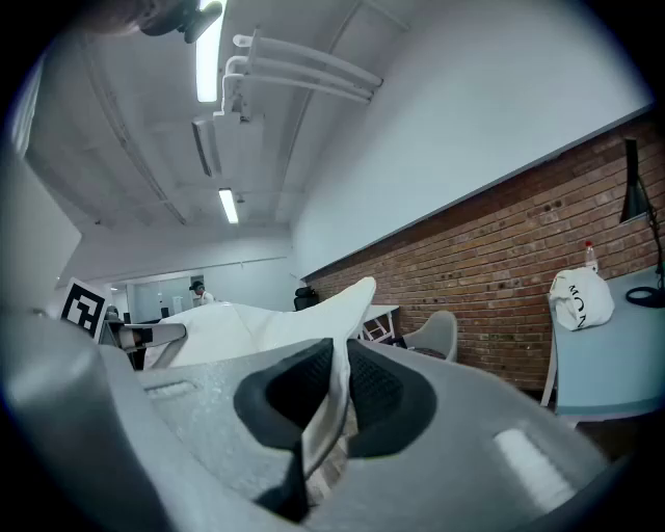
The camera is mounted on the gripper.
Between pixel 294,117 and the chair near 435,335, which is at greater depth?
pixel 294,117
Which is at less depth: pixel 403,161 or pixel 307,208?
pixel 403,161
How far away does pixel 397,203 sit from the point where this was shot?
1.17m
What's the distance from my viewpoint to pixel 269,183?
2.64m
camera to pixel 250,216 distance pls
3.60m
